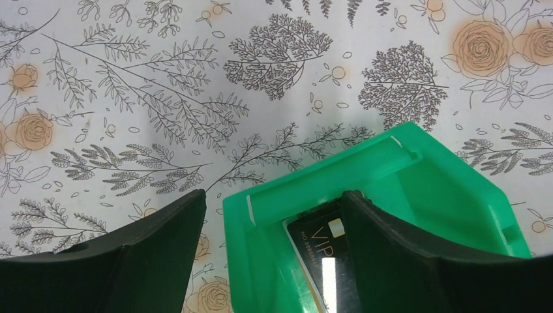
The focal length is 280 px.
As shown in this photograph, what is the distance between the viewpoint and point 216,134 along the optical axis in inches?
7.66

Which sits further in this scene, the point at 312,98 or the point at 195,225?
the point at 312,98

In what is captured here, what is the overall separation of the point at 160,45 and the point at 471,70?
21.6cm

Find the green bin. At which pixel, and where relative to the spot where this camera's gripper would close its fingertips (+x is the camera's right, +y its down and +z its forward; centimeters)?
(424, 176), offset (8.2, -0.9, 0.4)

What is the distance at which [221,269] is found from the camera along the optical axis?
0.194 m

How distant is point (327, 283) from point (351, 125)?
0.348ft

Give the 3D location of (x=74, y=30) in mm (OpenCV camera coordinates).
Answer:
(-145, -92, 198)

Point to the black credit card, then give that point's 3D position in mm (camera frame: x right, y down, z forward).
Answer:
(313, 238), at (23, 51, 181)

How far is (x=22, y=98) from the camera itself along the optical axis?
0.199 meters

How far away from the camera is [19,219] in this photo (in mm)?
198

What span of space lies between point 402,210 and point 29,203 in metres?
0.261

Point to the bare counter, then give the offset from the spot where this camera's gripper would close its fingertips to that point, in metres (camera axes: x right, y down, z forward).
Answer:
[130,78], offset (-0.102, -0.076, 0.047)

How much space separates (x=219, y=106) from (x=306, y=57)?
0.226 feet

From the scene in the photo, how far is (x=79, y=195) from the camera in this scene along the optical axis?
7.76 inches

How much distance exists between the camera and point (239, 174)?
0.194m

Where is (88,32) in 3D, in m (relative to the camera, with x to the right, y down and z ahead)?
(-0.135, -0.090, 0.198)

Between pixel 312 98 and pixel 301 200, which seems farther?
pixel 312 98

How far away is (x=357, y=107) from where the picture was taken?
19.2cm

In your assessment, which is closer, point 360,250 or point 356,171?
point 360,250

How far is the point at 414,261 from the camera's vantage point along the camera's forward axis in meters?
0.072
